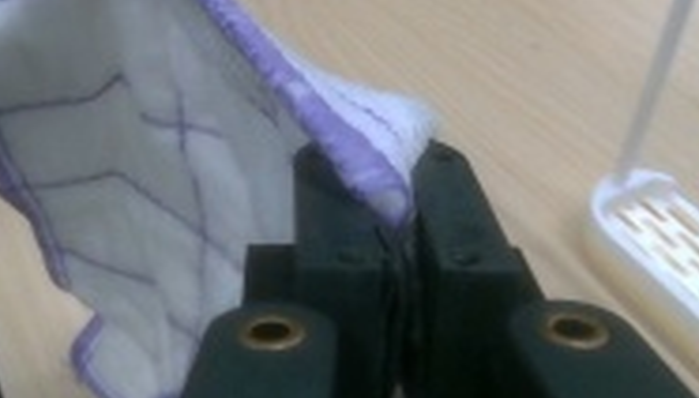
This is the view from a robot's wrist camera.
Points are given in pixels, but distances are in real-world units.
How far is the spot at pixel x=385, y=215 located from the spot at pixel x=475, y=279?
~0.6 inches.

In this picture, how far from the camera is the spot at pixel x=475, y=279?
~3.1 inches.

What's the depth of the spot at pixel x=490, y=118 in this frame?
~20.0 inches.

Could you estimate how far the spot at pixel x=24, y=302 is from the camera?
~15.0 inches.

